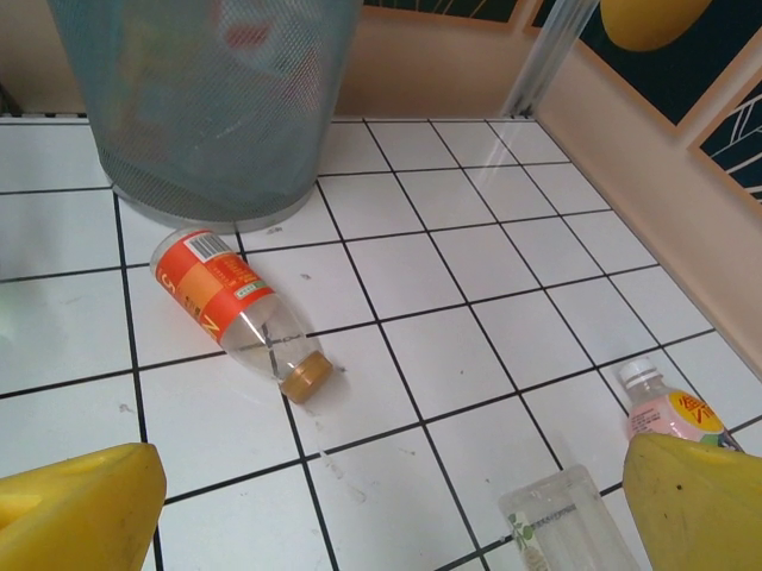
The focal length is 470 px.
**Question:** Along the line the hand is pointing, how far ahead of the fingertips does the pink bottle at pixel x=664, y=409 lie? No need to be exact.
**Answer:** 23 centimetres

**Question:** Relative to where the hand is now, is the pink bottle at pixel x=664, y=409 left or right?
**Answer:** Right

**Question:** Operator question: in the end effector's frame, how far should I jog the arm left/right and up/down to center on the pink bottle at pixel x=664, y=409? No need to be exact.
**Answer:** 23 centimetres to the right; 18 centimetres down

